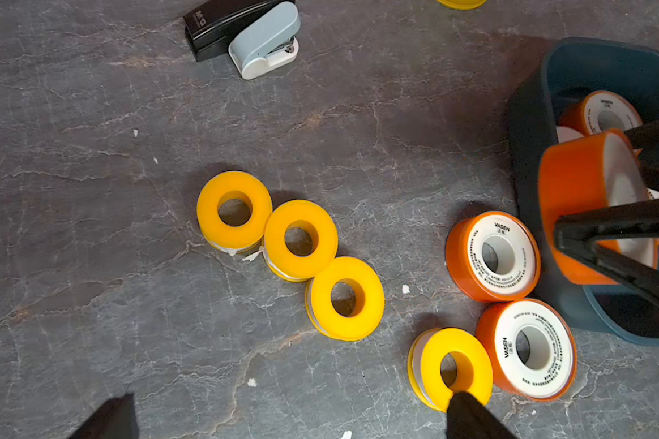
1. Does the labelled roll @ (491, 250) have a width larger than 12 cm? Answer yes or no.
no
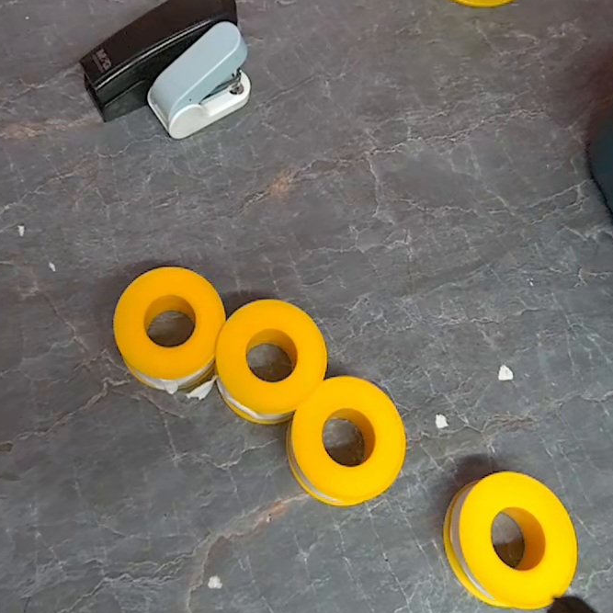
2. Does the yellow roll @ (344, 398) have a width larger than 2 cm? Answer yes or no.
yes
